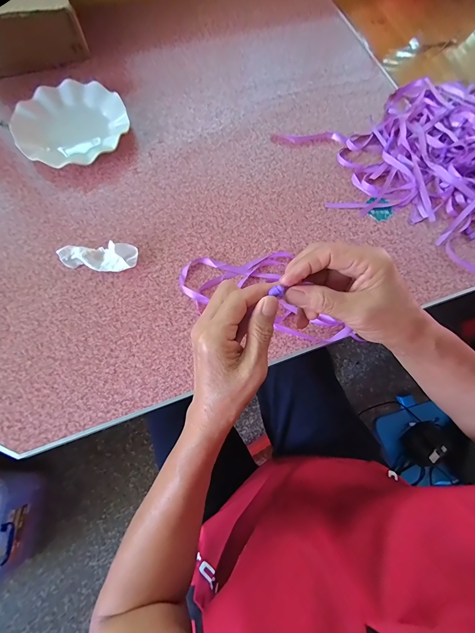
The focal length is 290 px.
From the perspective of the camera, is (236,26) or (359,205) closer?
(359,205)

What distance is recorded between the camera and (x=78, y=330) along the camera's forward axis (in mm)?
397

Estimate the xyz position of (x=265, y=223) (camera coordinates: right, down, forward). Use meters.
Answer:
(0.046, -0.147, 0.464)

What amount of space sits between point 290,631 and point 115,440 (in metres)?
0.985

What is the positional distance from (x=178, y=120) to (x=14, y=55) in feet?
0.995

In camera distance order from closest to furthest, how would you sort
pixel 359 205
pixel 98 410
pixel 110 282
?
1. pixel 98 410
2. pixel 110 282
3. pixel 359 205

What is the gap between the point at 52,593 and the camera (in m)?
0.854

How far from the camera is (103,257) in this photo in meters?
0.424

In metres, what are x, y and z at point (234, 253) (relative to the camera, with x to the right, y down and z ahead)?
(-0.004, -0.096, 0.445)

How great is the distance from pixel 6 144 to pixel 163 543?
63.4 cm

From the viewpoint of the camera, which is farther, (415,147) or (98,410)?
(415,147)

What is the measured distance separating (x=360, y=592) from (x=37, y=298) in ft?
1.570

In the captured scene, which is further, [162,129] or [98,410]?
[162,129]

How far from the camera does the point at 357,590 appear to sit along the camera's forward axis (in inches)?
7.20

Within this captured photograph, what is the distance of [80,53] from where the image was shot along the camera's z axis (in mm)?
563

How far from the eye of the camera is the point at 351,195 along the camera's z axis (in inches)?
19.04

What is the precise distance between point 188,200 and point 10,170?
0.293 meters

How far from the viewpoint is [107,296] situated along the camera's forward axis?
1.363ft

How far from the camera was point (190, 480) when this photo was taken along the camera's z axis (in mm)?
256

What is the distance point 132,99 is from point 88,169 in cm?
17.1

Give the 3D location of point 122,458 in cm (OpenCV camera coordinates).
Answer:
(-40.2, 50.3, 99.1)

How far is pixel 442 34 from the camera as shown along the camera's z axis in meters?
0.633

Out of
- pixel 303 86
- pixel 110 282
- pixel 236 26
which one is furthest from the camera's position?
pixel 236 26
